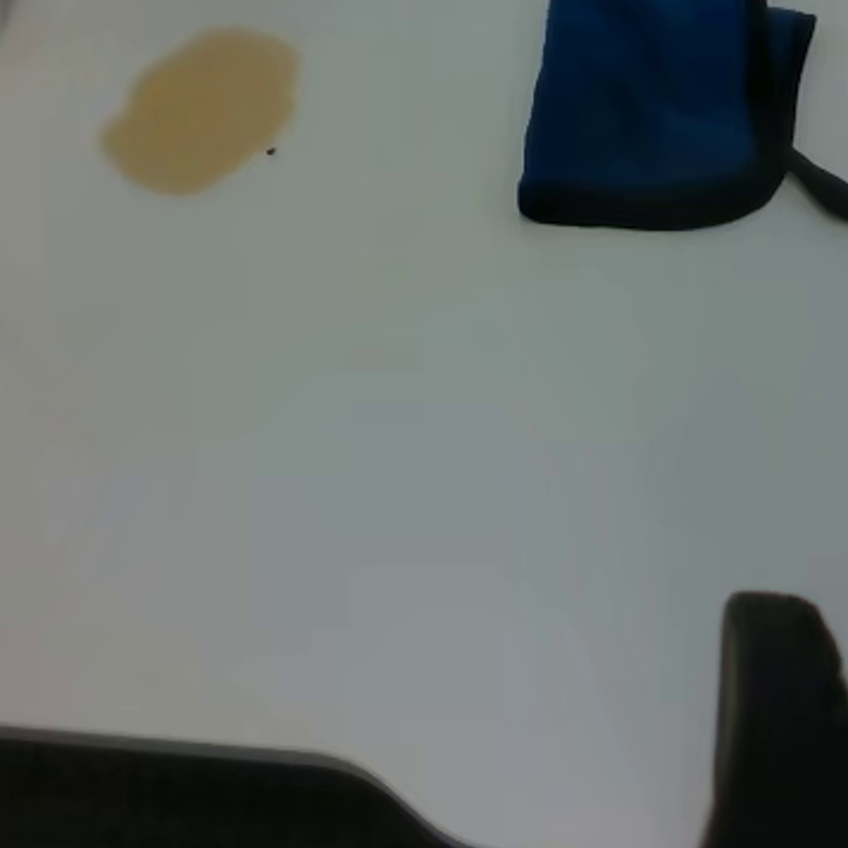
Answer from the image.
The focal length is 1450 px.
From the stain at 203,108 to the rag at 658,94 it is 19.4 cm.
The stain at 203,108 is approximately 9.2 cm in width.
The z-distance from the camera to the rag at 658,94 is 59.1 cm.
